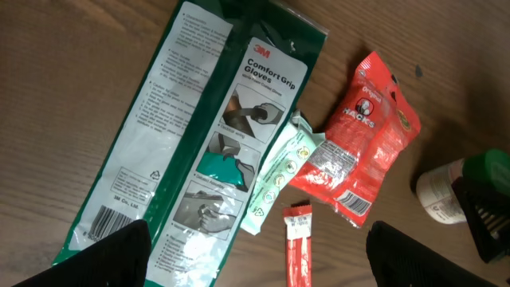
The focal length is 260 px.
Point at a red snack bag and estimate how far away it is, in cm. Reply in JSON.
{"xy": [372, 127], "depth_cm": 26.2}
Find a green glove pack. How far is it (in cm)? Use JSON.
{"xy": [227, 76], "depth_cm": 23.2}
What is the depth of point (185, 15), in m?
0.231
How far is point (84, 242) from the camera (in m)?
0.223
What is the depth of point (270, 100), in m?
0.236
